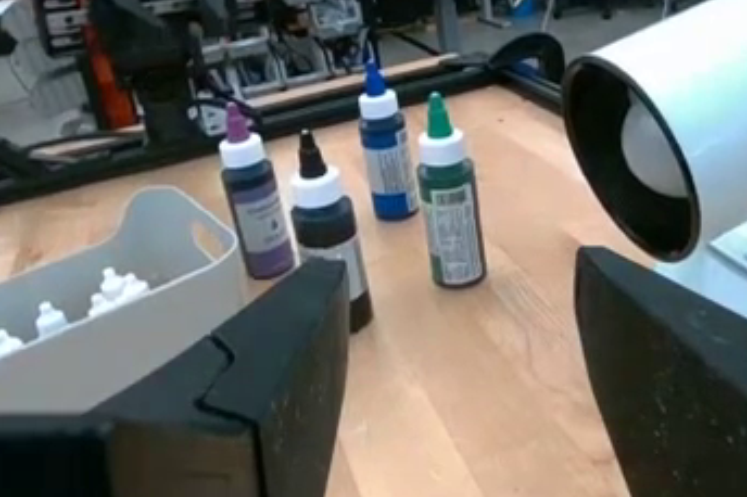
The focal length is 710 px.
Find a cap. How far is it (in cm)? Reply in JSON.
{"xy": [444, 139], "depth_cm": 40.7}
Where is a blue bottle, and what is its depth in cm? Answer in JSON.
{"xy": [381, 118], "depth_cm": 50.5}
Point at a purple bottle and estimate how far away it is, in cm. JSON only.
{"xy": [250, 181], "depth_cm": 45.8}
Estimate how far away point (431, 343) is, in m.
0.384
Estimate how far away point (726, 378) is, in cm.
6.6
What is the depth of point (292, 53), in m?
2.163
